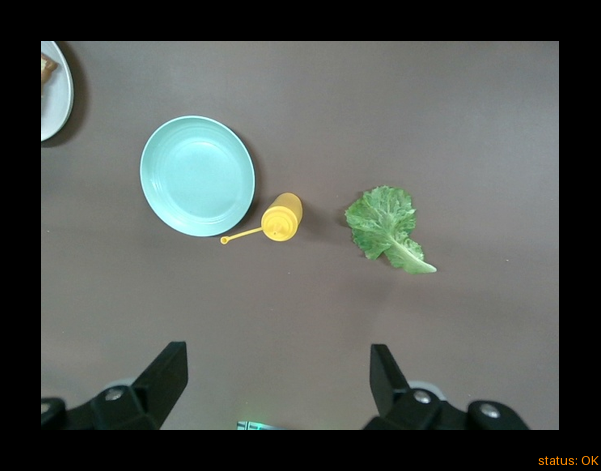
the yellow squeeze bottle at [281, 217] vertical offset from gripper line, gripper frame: up 0.056 m
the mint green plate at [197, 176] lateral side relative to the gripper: left
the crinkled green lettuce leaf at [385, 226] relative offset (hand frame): right 0.152 m; up 0.036 m; forward 0.360 m
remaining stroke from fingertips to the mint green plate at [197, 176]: 0.394 m
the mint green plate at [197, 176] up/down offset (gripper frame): up 0.120 m
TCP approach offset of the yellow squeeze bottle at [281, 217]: 0.245 m
